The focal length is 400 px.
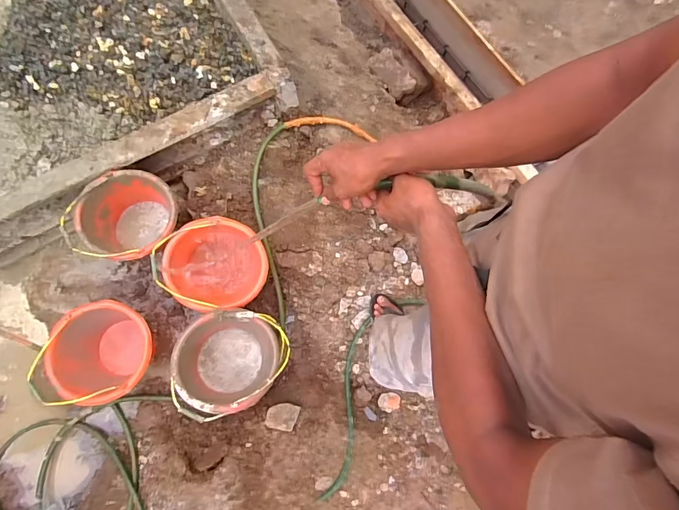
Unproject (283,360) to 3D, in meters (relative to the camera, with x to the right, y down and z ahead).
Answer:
(-0.172, 0.324, 1.232)

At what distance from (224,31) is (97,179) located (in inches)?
28.33

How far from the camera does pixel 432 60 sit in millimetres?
1651

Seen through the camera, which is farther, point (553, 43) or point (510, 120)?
point (553, 43)

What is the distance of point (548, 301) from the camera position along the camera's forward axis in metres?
0.283

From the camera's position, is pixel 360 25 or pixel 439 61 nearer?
pixel 439 61

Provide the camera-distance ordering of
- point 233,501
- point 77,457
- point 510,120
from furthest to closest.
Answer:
point 77,457 > point 233,501 > point 510,120

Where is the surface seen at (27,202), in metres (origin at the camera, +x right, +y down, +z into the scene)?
(-0.982, -0.164, 1.266)

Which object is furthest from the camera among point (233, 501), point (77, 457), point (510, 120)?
point (77, 457)

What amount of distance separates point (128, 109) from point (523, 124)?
1.357 meters

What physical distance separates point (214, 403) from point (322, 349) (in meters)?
0.418

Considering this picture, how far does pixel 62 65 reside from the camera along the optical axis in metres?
1.396

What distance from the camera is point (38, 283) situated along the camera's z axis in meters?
1.467

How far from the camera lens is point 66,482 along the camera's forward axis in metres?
1.315

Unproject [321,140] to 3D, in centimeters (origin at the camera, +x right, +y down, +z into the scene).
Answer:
(-6.8, -44.1, 155.6)

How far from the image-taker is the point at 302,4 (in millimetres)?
1810

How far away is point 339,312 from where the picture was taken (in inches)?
56.82

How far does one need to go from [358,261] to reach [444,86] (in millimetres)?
855

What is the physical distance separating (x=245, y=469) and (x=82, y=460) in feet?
1.864

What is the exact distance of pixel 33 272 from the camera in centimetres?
146.9

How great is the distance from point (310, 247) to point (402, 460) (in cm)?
79.3

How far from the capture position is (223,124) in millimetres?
1466
